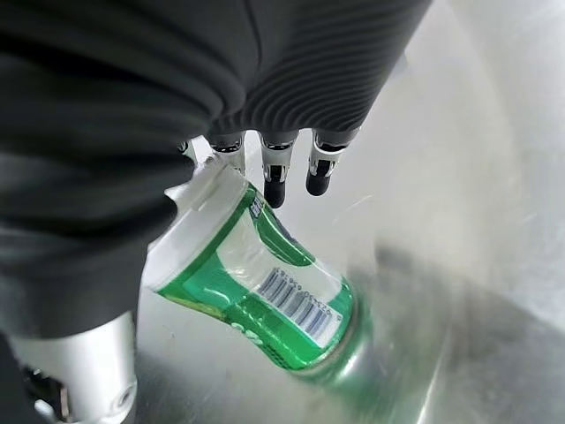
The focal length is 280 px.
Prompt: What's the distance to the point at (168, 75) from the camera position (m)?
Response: It's about 0.050 metres away.

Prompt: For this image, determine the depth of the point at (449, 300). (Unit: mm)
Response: Roughly 131 millimetres.

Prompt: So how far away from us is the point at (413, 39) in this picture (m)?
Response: It's 0.339 metres away.

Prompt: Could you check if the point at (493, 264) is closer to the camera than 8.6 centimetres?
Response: No

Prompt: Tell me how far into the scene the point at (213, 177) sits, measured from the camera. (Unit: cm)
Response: Its depth is about 9.5 centimetres.

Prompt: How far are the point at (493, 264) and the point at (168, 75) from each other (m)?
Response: roughly 0.151 metres

